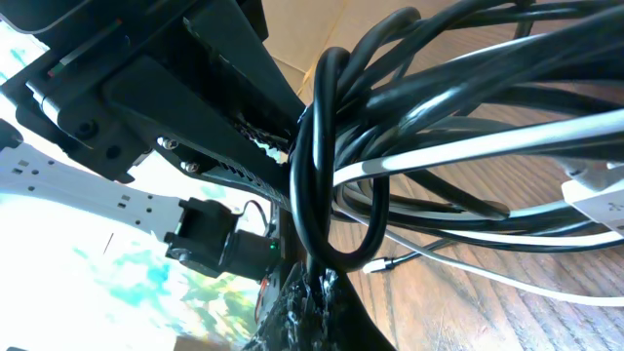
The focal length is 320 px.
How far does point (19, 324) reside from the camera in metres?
1.284

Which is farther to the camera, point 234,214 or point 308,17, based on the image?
point 308,17

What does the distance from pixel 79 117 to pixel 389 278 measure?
23.0 centimetres

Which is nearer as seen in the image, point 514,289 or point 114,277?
point 514,289

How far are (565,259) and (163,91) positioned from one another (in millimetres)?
183

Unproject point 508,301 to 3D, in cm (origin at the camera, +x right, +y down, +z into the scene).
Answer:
(10.2, 6.6, 16.1)

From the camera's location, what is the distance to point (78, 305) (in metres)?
1.296

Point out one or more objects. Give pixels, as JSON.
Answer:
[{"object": "white cable", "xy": [487, 145]}]

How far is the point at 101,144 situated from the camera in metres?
0.113

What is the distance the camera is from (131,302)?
4.379ft

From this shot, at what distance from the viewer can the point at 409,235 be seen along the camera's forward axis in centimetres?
25.1

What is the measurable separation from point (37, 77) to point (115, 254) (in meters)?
1.346

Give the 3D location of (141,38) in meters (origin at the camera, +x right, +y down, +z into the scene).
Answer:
(-0.057, -0.046, 0.106)

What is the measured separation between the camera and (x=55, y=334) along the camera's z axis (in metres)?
1.340

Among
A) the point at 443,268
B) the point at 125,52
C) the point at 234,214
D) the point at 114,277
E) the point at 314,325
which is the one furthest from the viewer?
the point at 114,277

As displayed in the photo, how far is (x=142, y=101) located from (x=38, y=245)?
4.723ft

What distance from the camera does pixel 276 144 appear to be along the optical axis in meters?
0.113

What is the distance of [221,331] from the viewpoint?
4.850ft
